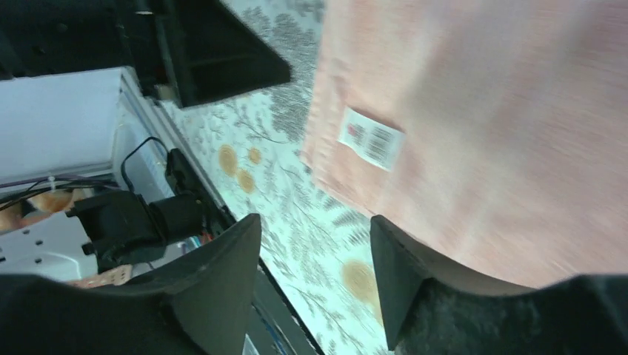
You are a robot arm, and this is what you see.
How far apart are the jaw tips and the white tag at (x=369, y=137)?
Roughly 11.2 cm
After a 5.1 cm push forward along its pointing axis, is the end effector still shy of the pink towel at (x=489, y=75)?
Yes
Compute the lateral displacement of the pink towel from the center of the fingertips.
Right by 9.9 cm
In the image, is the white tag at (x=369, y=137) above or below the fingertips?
Above
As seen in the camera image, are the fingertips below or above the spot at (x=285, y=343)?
Above
